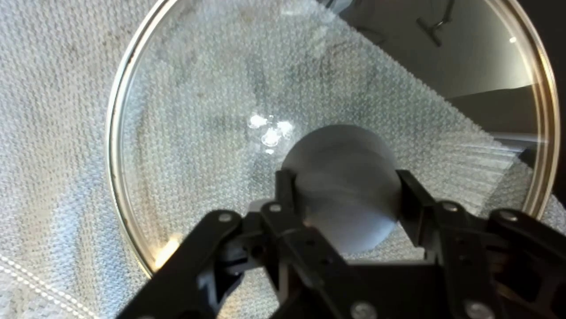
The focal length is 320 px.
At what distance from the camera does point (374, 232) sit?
0.148 meters

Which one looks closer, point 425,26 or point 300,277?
point 300,277

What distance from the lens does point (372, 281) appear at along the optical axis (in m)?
0.089

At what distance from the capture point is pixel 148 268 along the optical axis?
209 millimetres

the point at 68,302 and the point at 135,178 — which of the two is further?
the point at 68,302

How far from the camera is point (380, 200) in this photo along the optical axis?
0.145 meters

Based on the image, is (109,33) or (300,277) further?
(109,33)

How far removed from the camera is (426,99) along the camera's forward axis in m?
0.198

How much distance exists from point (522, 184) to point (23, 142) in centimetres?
33.4

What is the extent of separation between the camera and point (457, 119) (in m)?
0.199

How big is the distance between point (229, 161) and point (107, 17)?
0.116 metres

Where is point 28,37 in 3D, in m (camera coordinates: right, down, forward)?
(-0.162, -0.078, 0.206)

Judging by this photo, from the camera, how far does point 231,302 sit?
0.795ft

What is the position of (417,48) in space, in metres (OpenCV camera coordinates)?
(0.079, -0.067, 0.193)

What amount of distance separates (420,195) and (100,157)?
7.92 inches

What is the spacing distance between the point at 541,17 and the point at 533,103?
4.8 cm

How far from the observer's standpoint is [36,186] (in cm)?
23.1

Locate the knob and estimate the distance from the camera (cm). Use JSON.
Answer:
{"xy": [349, 155], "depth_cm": 15.1}
